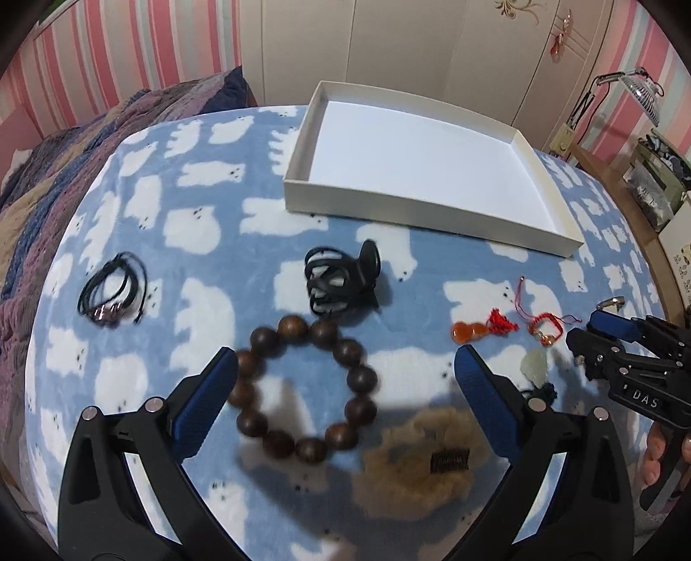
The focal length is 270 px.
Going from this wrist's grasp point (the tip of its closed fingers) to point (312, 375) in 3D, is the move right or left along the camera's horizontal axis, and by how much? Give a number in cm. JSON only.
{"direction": "left", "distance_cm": 2.1}

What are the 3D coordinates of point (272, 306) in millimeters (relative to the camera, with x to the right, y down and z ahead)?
(-51, 22, 184)

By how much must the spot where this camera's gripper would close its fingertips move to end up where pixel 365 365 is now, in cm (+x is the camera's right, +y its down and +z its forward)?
(1.3, 2.1, 2.9)

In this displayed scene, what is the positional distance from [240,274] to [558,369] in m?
0.293

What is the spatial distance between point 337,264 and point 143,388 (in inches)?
6.59

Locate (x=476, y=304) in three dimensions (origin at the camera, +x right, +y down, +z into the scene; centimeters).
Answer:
(11.0, 2.4, 20.3)

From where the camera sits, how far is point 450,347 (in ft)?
0.600

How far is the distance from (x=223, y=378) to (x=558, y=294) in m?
0.308

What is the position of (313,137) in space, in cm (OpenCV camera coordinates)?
(-3.7, -16.2, 28.0)

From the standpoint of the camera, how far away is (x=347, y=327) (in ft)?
0.600

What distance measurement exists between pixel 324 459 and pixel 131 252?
0.233 meters

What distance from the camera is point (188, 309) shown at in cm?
17.2

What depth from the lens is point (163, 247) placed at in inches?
7.58

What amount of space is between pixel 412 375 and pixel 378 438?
1.95 inches

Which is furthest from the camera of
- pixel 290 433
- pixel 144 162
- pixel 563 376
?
pixel 144 162

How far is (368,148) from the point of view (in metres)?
0.286

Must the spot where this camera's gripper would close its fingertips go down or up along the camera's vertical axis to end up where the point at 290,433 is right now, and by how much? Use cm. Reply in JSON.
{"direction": "down", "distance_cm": 6.4}

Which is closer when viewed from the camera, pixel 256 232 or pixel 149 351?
pixel 149 351

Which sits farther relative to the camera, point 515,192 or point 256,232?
point 515,192

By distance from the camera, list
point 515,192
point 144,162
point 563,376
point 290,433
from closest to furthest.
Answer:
point 290,433
point 563,376
point 144,162
point 515,192

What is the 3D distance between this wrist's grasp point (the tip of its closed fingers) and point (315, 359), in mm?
47

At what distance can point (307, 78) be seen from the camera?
0.819 m

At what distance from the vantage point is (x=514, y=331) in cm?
19.4

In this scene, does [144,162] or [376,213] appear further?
[144,162]

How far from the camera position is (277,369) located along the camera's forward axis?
16.2 centimetres

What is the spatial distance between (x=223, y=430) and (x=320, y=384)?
0.073 metres

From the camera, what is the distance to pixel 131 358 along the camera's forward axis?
0.477 ft
